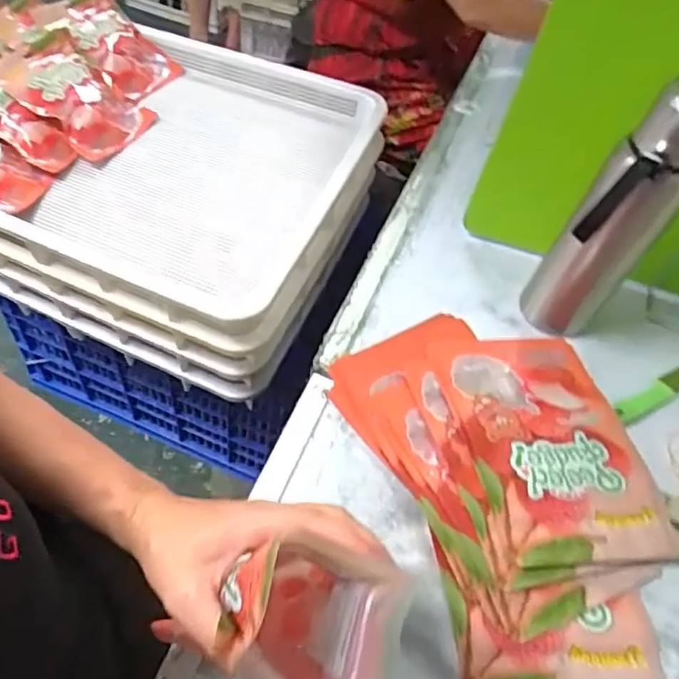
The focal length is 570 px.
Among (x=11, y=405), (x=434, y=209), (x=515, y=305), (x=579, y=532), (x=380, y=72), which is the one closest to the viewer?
(x=11, y=405)

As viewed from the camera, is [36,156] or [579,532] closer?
[579,532]

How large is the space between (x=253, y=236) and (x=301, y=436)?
293mm

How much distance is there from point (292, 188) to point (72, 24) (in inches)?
18.99

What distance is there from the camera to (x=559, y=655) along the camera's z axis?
1.603 feet

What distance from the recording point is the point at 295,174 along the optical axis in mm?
788

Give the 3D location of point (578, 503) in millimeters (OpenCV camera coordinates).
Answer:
(199, 138, 531)

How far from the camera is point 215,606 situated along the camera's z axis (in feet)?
1.075

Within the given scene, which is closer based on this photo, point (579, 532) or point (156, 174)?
point (579, 532)

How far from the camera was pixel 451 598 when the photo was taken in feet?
1.644

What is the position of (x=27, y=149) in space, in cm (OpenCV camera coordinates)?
(-44.7, -27.3, 74.4)

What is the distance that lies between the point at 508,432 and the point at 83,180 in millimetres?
637

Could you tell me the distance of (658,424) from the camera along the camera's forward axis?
2.072 ft

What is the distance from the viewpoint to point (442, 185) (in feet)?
2.610

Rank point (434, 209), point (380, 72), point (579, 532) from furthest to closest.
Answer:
point (380, 72) > point (434, 209) > point (579, 532)

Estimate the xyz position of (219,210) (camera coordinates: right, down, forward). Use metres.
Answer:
(-0.168, -0.180, 0.762)

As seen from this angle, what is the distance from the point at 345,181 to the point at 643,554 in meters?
0.544

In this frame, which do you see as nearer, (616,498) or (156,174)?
(616,498)

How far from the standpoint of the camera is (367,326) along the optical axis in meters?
0.668

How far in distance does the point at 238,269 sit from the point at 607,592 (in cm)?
49.5

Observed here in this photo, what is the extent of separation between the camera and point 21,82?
755 mm

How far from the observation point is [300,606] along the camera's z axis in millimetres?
391

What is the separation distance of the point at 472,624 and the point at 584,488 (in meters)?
0.153
